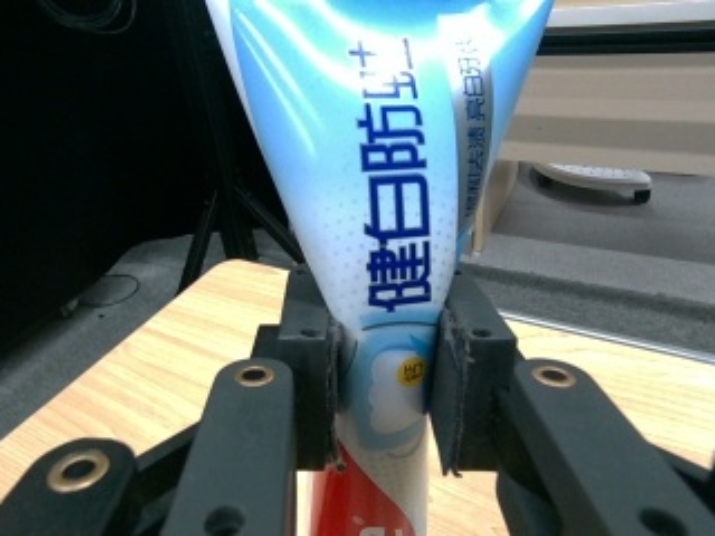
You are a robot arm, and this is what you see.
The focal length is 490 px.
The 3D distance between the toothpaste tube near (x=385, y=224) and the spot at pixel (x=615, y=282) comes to 62.1 in.
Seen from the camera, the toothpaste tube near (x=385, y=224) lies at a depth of 3.0 in.
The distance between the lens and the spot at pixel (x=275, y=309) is 18.8 in.
